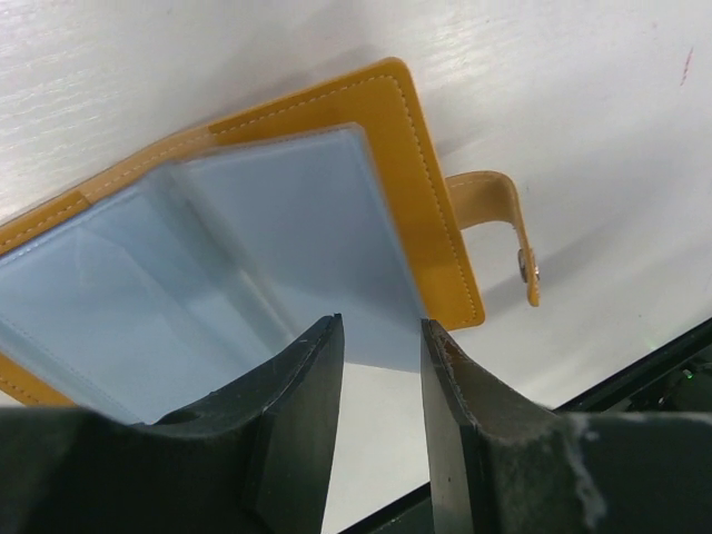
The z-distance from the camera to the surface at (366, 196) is 5.2 in.
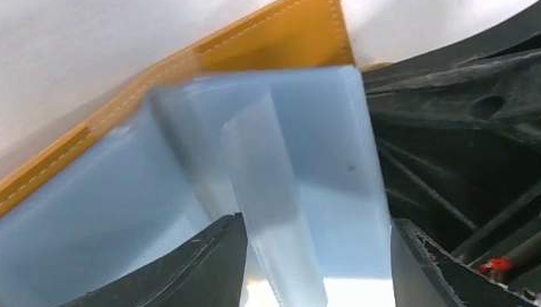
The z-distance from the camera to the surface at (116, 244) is 5.8 in.
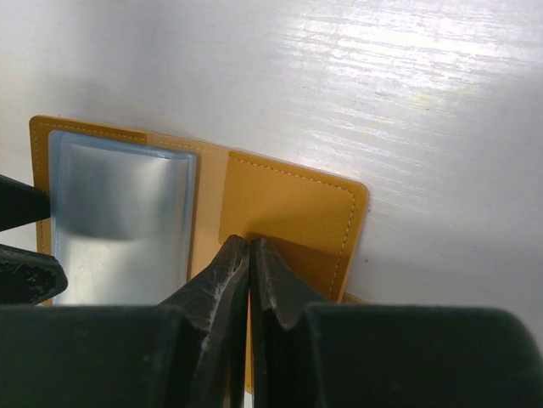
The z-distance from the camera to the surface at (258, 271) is 4.3 in.
